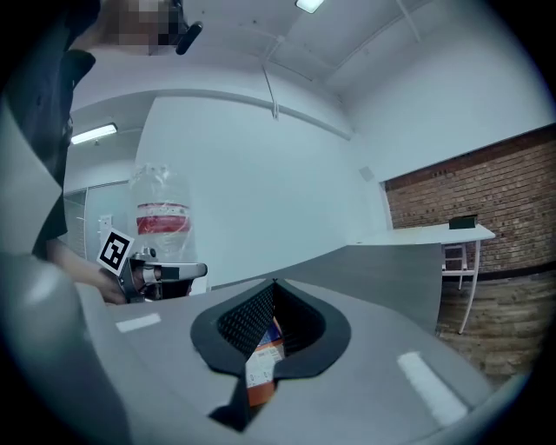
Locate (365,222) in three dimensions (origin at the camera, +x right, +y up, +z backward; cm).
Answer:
(96.7, -6.9, -132.2)

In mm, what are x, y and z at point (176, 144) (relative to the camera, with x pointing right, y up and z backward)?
(-621, 433, -620)

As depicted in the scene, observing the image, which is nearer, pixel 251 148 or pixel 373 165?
pixel 251 148

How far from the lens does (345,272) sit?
56.7 centimetres

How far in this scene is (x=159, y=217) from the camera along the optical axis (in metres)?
0.323

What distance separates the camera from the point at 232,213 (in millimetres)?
731

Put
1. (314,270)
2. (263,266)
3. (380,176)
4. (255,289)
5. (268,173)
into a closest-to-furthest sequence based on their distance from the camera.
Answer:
1. (255,289)
2. (314,270)
3. (263,266)
4. (268,173)
5. (380,176)

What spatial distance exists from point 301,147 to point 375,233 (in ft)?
4.001

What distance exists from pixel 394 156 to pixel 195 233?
2.009 m

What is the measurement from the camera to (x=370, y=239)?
1.086 meters

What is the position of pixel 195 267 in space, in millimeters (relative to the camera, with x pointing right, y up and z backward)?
(-171, -106, -234)

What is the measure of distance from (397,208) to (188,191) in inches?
78.74

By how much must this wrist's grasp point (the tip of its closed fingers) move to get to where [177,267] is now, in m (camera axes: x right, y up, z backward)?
(-0.196, -0.050, -0.109)

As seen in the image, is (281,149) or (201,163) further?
(281,149)

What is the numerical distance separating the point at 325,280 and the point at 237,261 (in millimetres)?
475

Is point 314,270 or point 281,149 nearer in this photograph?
point 314,270

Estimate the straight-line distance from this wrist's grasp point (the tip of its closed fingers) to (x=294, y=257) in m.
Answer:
0.808

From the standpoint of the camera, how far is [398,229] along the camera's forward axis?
1155 mm

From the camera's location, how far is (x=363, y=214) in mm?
1327

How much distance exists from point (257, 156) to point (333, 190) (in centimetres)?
72.2

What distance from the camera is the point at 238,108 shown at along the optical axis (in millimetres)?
836

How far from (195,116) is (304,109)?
1.004 meters

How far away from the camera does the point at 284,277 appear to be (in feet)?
2.148

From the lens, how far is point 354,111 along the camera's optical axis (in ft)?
4.678

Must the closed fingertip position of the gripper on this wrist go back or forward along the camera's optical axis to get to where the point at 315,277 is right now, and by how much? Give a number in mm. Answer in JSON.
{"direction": "forward", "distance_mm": 479}

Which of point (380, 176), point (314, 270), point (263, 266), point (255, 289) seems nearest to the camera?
point (255, 289)

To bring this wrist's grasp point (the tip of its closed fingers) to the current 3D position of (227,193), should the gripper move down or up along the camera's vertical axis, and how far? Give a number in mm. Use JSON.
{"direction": "up", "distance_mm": 185}
